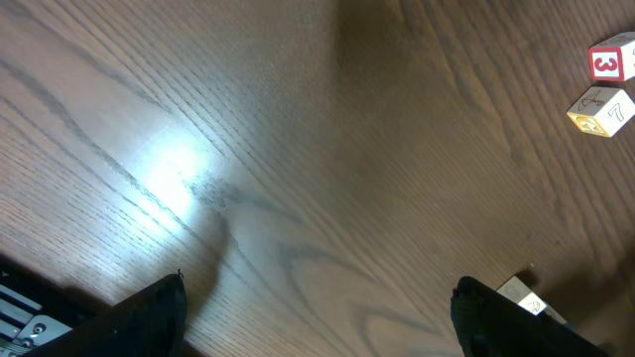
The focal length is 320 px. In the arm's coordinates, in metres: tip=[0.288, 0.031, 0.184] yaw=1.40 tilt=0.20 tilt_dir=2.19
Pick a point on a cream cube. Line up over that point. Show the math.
Cream cube: at (611, 54)
Spot straight below the gripper: (287, 148)
Error right in the image ≈ 0.268 m
Error up in the image ≈ 0.081 m
Image right, in the arm's axes = (cos(yaw), sin(yaw)) = (cos(1.40), sin(1.40)) = (0.170, 0.985)
Image up, in the arm's axes = (-sin(yaw), cos(yaw)) = (-0.985, 0.170)
Move = error right × image right + error up × image up = 0.268 × (0.170, 0.985) + 0.081 × (-0.985, 0.170) = (-0.034, 0.278) m
Goal = tip + move = (0.288, 0.031) + (-0.034, 0.278) = (0.254, 0.309) m
Length of the move = √((-0.034)² + 0.278²) = 0.280 m
Lined up before the move (within 0.02 m)? 0.280 ≥ 0.02, so no
